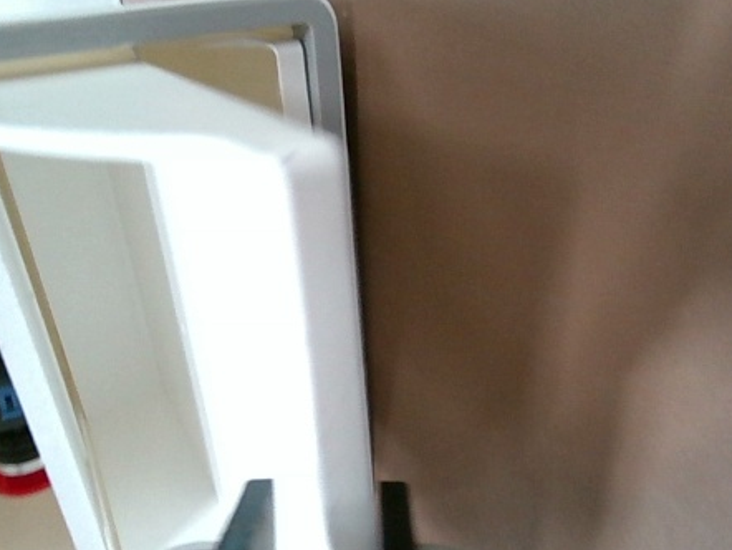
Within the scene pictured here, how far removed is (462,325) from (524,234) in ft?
0.186

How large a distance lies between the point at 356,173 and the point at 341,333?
178 mm

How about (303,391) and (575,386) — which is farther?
(575,386)

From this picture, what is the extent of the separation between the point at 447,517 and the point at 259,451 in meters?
0.119

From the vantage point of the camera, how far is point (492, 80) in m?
0.206

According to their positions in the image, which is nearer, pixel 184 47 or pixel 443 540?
pixel 184 47

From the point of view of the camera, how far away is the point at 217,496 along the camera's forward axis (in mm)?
387

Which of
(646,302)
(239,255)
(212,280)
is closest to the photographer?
(646,302)

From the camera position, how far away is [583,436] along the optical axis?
0.670 feet

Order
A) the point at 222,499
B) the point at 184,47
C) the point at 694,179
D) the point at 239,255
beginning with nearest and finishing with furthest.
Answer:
the point at 694,179
the point at 239,255
the point at 184,47
the point at 222,499

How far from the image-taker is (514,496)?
0.810ft

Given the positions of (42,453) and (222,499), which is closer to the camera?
(42,453)

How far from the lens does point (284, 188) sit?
120 millimetres

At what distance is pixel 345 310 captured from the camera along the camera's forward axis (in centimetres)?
13.5

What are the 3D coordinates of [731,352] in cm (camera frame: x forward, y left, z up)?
(15.1, -8.7, -1.8)

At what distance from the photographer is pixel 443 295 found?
10.27 inches

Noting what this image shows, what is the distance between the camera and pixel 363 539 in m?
0.153

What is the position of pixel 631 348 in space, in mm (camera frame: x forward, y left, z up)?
(178, -74, -21)

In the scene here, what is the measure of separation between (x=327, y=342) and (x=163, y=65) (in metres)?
0.170

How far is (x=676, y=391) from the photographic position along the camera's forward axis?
6.62 inches

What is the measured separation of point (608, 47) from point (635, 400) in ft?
0.316

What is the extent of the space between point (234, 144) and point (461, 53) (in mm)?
114

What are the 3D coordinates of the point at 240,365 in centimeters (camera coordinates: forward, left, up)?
(21.9, 4.3, -3.1)
